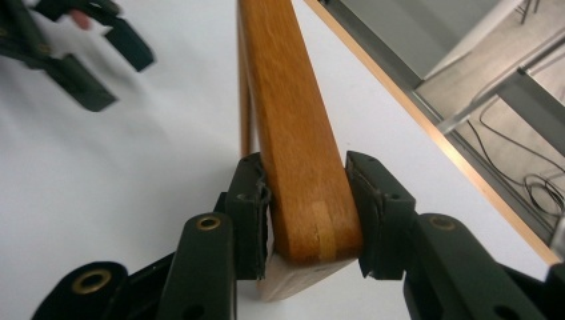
Who is nearer to the camera, the point at column 100, row 234 or the point at column 535, row 188?
The point at column 100, row 234, I think.
Is the point at column 384, row 88 nearer the camera than the point at column 105, row 126, or is it the reverse?
The point at column 105, row 126.
The point at column 197, row 38 is less than 20 centimetres from camera, true? Yes or no?
no
From where this photo was taken, how far away is the white tabletop near column 135, row 175?
It's 23.1 centimetres away.
From where this photo was taken, how far away is the point at column 367, row 38?
Estimated at 180.9 centimetres.
Camera-to-point at column 211, row 250 range?
6.1 centimetres.
Using depth, how far is the white tabletop near column 135, row 175 from the point at column 535, row 188?
Around 219.6 centimetres.
How long would a straight line from the point at column 367, row 38 to the point at column 211, row 250 be?
~199.2 centimetres
